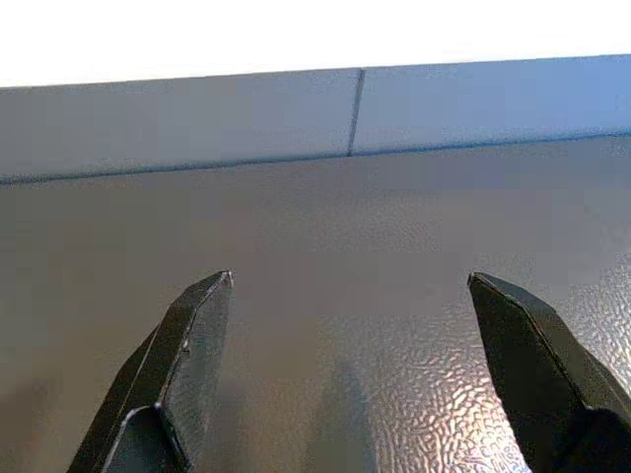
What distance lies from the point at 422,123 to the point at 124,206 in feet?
0.512

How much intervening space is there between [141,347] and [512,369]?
7.5 centimetres

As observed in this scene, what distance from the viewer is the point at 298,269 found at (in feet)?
0.558

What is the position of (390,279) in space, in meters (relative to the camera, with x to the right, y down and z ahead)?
(0.032, 0.019, 0.168)

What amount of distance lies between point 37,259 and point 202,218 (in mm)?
70

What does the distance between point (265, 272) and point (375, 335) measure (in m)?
0.052

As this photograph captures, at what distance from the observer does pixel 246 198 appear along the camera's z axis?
0.633 feet

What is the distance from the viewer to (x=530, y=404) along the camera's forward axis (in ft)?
0.250

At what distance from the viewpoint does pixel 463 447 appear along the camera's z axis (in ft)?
0.428

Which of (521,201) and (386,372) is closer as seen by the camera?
(386,372)

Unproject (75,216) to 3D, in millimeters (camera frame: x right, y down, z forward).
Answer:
(-110, -8, 183)

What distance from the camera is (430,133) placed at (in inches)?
8.62

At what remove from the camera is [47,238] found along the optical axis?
0.575ft

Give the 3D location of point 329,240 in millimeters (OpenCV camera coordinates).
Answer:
(7, 3, 180)

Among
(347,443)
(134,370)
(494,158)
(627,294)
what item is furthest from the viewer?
(494,158)

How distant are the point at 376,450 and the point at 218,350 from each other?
0.072m

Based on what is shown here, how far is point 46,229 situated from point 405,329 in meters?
0.162

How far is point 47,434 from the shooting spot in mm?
127

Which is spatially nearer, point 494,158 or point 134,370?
point 134,370

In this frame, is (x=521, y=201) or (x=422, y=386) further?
(x=521, y=201)

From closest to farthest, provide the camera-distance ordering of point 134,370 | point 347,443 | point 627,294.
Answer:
point 134,370, point 347,443, point 627,294

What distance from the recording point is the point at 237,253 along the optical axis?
0.572 feet

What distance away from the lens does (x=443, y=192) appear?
7.78 inches
